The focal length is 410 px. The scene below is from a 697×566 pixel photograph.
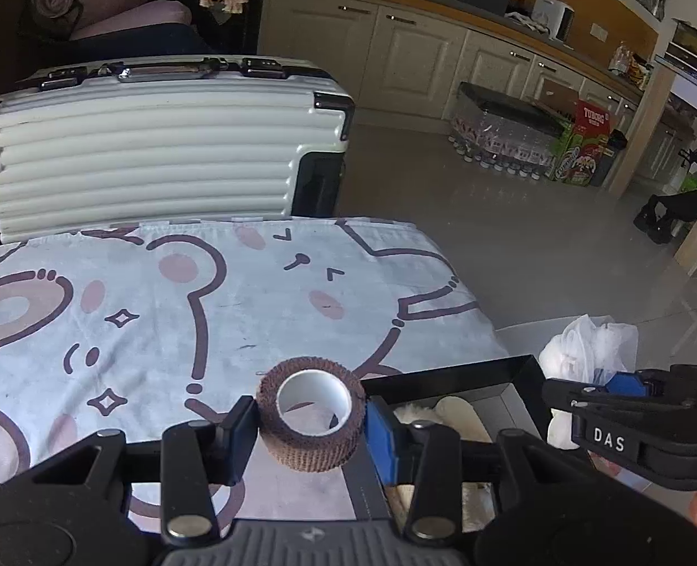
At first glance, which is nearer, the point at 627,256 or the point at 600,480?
the point at 600,480

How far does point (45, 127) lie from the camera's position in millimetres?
355

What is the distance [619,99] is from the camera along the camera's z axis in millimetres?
1629

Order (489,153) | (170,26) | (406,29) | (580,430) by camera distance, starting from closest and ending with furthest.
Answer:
(580,430) → (170,26) → (406,29) → (489,153)

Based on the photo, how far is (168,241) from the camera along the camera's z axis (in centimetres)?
47.6

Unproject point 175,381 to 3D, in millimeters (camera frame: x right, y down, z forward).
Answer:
(-157, 89, 347)

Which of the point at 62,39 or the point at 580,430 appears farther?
the point at 62,39

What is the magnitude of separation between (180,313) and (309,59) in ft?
3.601

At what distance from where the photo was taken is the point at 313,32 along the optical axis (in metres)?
1.138

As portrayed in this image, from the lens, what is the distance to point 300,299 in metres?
0.463

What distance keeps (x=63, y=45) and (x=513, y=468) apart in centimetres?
77.0

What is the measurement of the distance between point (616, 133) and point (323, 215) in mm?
1672

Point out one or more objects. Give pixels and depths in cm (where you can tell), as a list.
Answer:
- bear-print cloth (147, 305): 40.4 cm
- black box (456, 376): 35.7 cm
- brown bandage roll (311, 420)
- cream suitcase (157, 149): 43.8 cm

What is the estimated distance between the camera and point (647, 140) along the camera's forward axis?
1477 millimetres

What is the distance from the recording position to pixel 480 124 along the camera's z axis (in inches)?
50.92

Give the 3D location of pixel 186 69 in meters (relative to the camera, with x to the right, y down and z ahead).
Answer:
(-0.194, -0.270, 0.436)

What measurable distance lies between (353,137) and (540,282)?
0.764m

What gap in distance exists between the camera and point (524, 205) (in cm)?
126.3
